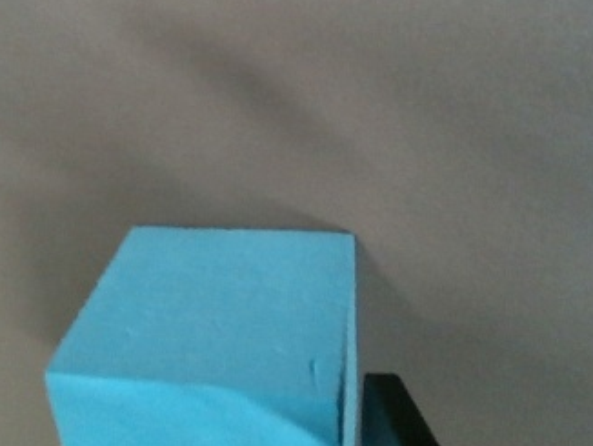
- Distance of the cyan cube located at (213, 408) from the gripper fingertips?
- ~1.2 inches.
